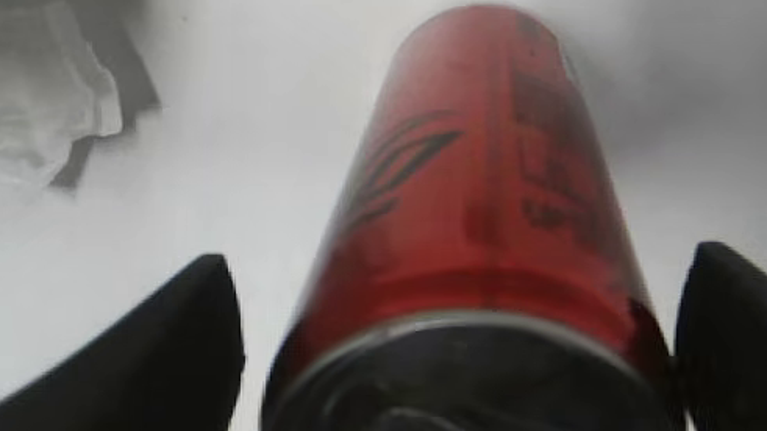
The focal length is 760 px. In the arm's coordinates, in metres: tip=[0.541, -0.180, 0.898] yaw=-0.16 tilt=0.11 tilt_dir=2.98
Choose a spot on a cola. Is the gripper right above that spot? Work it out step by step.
Cola: pixel (474, 197)
Going straight down, the gripper lands at: (461, 313)
Error right in the image ≈ 0.002 m
Error up in the image ≈ 0.024 m
Image right, in the arm's axes = (cos(yaw), sin(yaw)) = (cos(-0.16), sin(-0.16)) = (0.987, -0.159)
Image up, in the arm's axes = (-sin(yaw), cos(yaw)) = (0.159, 0.987)
Move = error right * image right + error up * image up = 0.002 * (0.987, -0.159) + 0.024 * (0.159, 0.987) = (0.006, 0.023) m
Goal = tip + move = (0.541, -0.180) + (0.006, 0.023) = (0.547, -0.157) m
Distance to move = sqrt(0.006^2 + 0.023^2) = 0.024 m
Lined up (within 0.02 m)? 0.024 >= 0.02, so no
